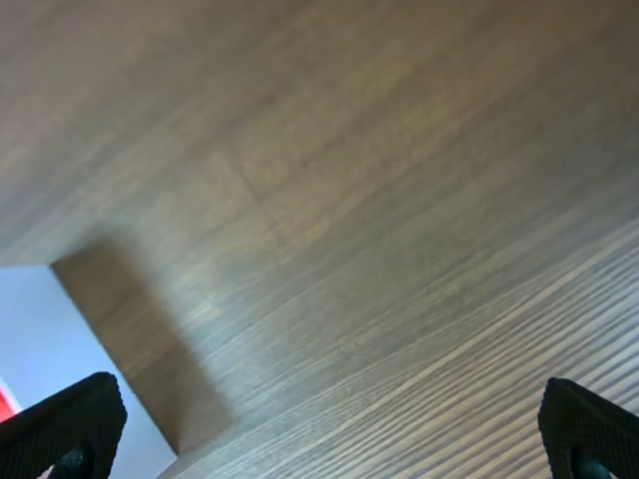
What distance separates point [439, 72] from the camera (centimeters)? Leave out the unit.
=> 29.8
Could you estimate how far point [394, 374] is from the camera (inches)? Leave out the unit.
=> 11.9
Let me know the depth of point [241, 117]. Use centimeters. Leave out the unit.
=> 32.8
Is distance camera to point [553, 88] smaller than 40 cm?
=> yep
